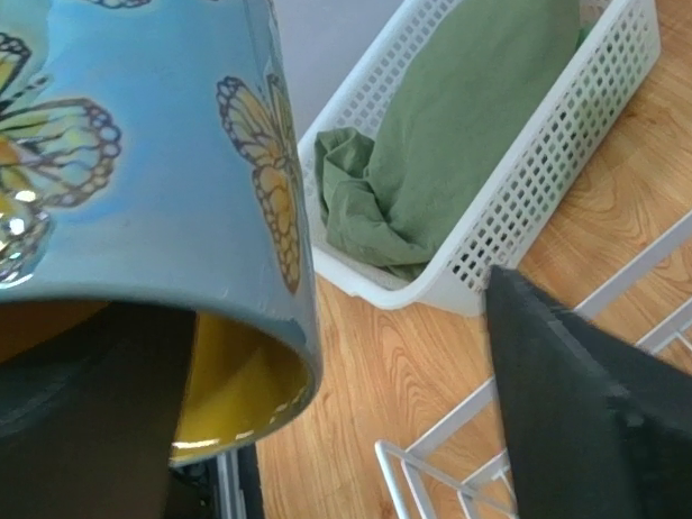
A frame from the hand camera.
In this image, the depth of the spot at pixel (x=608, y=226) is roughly 0.545m.
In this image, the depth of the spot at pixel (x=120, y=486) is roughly 0.106m.
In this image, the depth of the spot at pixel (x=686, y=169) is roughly 0.522m.
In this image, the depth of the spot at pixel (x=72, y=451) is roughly 0.087m.
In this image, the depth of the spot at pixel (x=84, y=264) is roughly 0.090m.
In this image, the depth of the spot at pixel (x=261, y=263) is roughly 0.107m.
